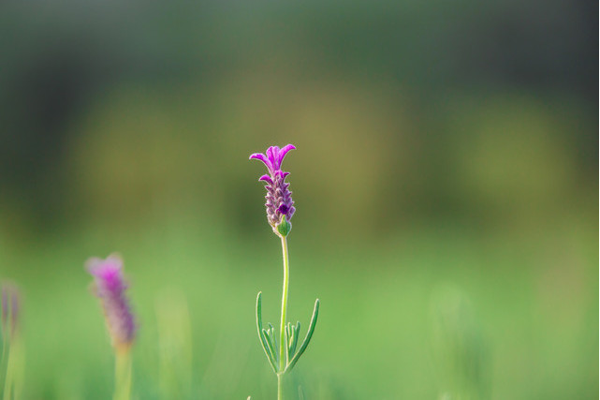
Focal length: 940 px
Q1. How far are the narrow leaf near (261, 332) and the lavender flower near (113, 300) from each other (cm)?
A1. It comes to 9.6 cm.

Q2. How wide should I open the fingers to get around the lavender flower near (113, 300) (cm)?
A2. The lavender flower near (113, 300): about 1.1 cm.

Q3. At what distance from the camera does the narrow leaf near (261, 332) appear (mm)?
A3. The narrow leaf near (261, 332) sits about 339 mm away.

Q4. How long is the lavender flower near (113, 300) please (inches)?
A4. About 1.6 in.

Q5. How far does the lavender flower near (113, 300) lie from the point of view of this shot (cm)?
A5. It's 40.7 cm away.

